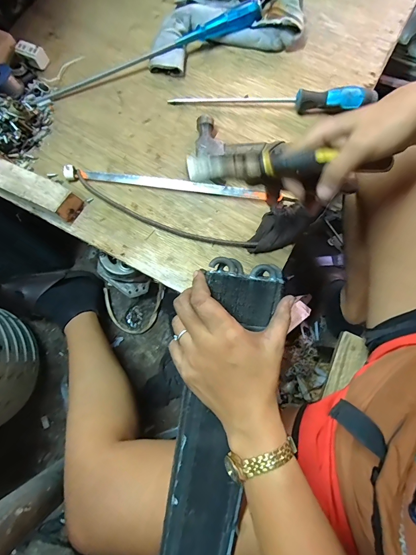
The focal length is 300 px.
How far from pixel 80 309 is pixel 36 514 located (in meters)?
0.40

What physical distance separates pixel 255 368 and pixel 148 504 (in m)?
0.25

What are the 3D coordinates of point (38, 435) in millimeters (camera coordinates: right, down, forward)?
(-371, 345, 668)

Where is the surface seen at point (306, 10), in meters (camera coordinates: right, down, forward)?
(0.166, -0.449, 0.501)

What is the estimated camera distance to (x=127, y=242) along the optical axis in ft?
1.40

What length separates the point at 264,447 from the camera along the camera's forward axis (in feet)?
0.85

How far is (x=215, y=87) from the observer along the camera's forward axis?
1.569 feet

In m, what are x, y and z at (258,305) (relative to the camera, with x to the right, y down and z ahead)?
(0.051, 0.028, 0.302)

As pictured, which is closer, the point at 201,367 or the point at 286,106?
the point at 201,367

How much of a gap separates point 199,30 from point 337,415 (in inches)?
22.20

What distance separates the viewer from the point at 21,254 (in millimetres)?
665

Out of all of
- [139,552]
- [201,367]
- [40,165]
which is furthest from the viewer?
[40,165]

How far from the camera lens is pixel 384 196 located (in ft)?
1.22

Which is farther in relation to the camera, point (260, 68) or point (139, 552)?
point (260, 68)

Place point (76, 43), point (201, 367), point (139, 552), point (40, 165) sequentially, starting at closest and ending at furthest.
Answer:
1. point (201, 367)
2. point (139, 552)
3. point (40, 165)
4. point (76, 43)

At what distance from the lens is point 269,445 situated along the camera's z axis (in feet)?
0.85

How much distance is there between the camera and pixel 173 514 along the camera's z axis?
12.93 inches

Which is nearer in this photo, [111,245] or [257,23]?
[111,245]

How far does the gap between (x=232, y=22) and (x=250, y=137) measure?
0.19m

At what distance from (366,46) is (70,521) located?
31.62 inches

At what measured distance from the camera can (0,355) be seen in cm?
54.7

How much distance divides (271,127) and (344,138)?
22.4 centimetres

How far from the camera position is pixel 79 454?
0.41m
